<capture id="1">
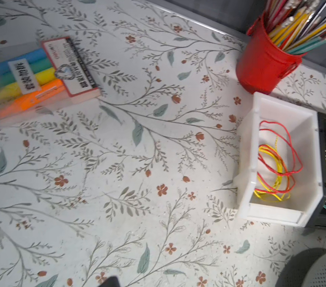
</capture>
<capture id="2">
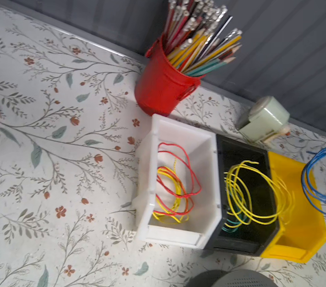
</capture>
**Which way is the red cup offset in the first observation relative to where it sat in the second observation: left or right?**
right

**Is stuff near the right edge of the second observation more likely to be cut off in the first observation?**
yes

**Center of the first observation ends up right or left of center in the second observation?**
left

